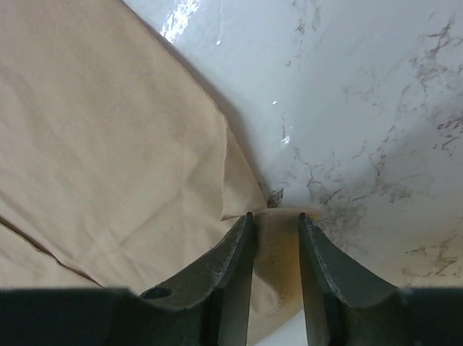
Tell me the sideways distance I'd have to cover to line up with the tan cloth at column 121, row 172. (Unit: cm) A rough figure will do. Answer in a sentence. The left-right offset of the tan cloth at column 121, row 172 with respect to the end effector is 7 cm to the left.
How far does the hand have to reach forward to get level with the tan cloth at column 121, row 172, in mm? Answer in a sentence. The approach depth from the fingertips to the tan cloth at column 121, row 172 is about 31 mm.
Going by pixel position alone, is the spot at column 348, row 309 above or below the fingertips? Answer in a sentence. The spot at column 348, row 309 appears below the fingertips in the picture.
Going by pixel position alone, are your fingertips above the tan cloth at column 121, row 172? No.
